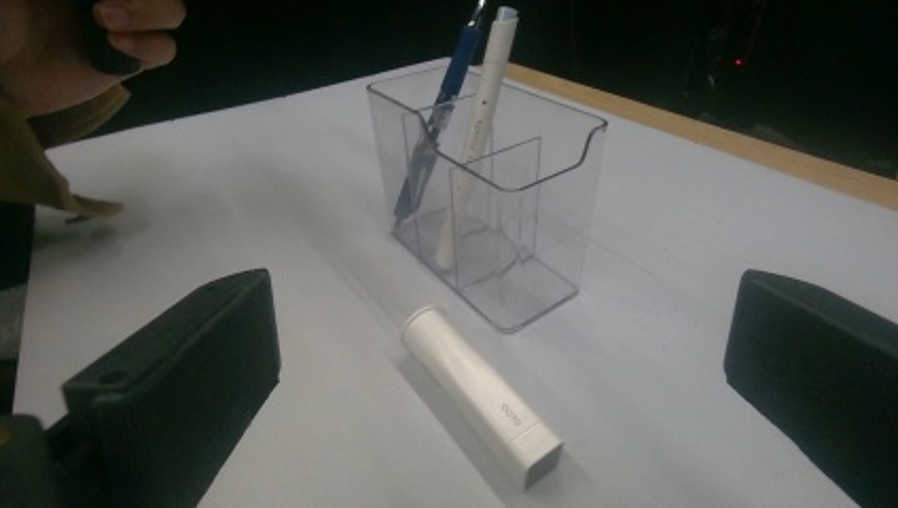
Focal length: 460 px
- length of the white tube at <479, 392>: 9 centimeters.
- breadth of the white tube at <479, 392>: 2 centimeters.
